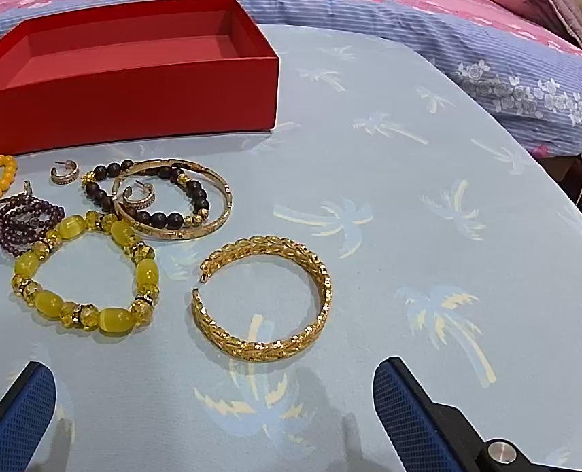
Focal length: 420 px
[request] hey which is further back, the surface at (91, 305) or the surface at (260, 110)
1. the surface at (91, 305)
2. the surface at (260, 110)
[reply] 2.
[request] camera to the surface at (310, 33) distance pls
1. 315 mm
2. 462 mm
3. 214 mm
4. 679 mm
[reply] 2.
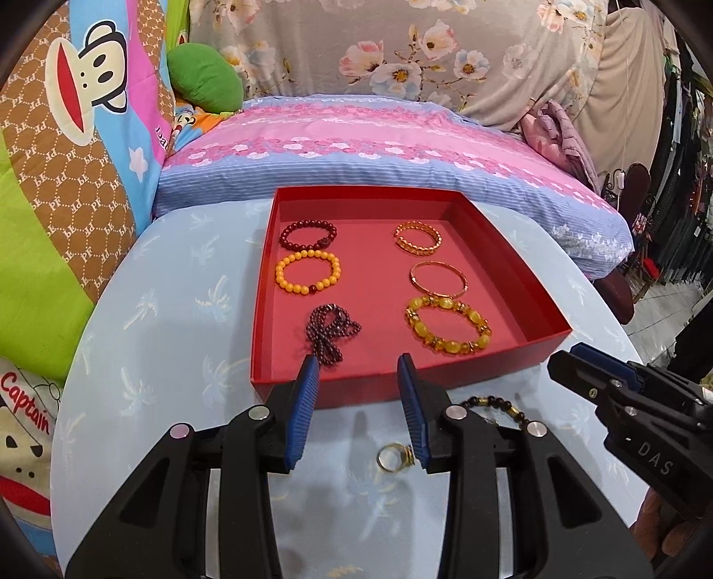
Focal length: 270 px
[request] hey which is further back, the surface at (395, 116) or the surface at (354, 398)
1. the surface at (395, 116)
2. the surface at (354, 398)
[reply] 1.
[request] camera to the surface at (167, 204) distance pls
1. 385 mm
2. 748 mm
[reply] 1.
